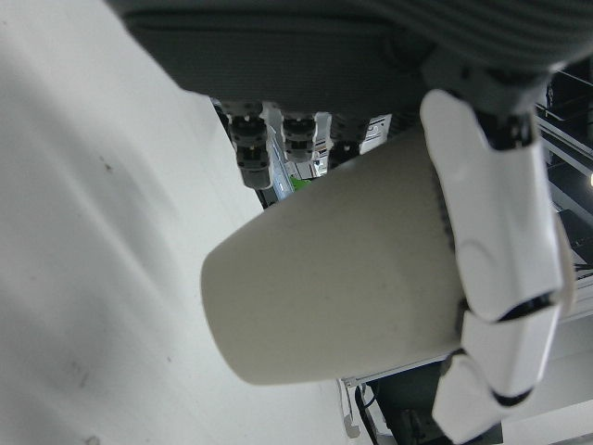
[request] Tell me how wide the cup seen at (342,298) is. Reply in plain English.
[reply] Looks like 7.1cm.
[request] The cup seen at (342,298) is how far from the camera? Reply in plain English.
[reply] The depth is 11.0cm.
